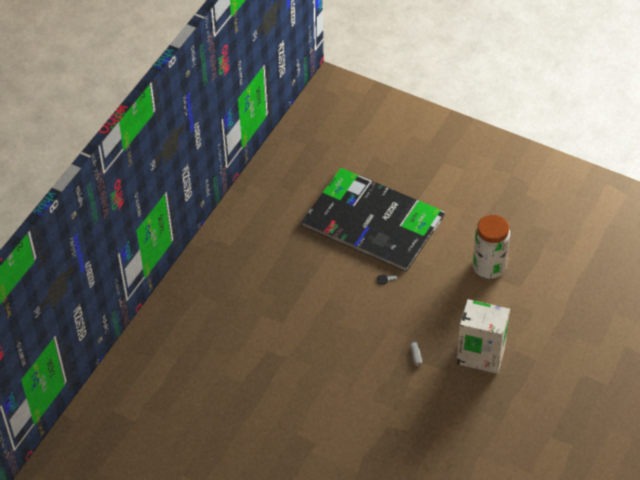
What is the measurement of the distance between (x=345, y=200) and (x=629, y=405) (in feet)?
2.336

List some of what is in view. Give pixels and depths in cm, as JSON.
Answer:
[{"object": "book", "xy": [373, 219], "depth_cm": 340.0}, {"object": "jar", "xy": [491, 246], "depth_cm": 323.4}]

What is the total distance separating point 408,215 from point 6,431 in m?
0.927

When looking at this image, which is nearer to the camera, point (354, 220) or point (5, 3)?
point (354, 220)

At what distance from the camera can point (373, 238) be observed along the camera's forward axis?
3.370 meters

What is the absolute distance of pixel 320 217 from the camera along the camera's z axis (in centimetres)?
340.6

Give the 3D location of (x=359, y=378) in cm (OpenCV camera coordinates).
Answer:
(7.4, 26.0, 318.3)

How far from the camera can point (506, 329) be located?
314.7cm

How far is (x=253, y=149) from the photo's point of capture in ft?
11.594

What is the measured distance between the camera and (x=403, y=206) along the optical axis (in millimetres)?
3420

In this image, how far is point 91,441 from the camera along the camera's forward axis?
310.8 cm

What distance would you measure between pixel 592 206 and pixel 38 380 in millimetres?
1172

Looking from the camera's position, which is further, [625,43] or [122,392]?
[625,43]

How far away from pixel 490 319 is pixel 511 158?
1.713 ft

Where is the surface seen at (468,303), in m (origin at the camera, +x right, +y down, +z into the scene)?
(0.274, 0.117, 3.126)

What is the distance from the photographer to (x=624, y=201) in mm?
3435

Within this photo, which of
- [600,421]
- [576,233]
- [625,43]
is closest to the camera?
[600,421]

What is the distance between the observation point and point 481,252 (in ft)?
10.701
